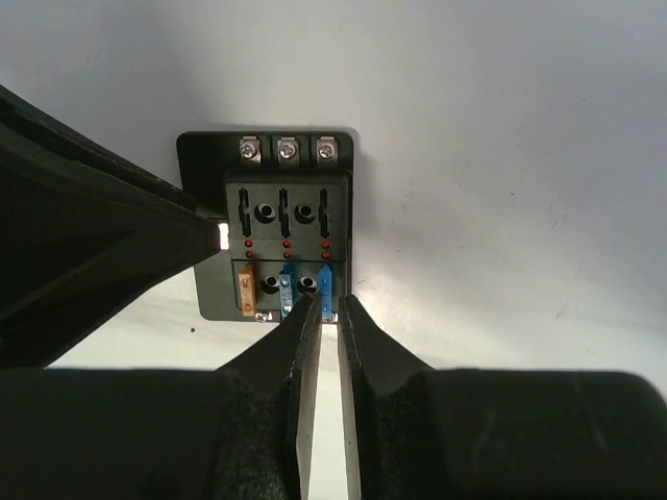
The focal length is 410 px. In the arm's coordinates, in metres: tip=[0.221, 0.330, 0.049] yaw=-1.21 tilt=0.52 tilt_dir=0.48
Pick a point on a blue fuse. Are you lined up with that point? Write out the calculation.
Blue fuse: at (325, 278)
Spot straight below the gripper: (324, 288)
Error right in the picture ≈ 0.001 m
Error up in the picture ≈ 0.004 m
Picture right, in the arm's axes = (cos(yaw), sin(yaw)) = (cos(-1.21), sin(-1.21)) = (0.353, -0.936)
Picture up, in the arm's axes = (-sin(yaw), cos(yaw)) = (0.936, 0.353)
Move = error right × picture right + error up × picture up = 0.001 × (0.353, -0.936) + 0.004 × (0.936, 0.353) = (0.004, 0.000) m
Goal = tip + move = (0.221, 0.330) + (0.004, 0.000) = (0.225, 0.330) m
Distance to move = √(0.004² + 0.000²) = 0.004 m
Lined up (within 0.02 m)? 0.004 < 0.02, so yes
